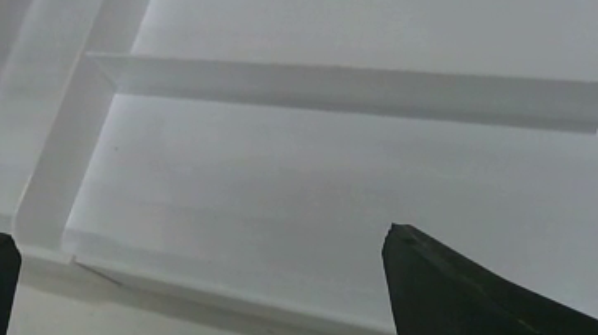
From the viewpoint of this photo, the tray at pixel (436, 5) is 298 mm away.
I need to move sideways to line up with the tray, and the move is 106 mm to the right.
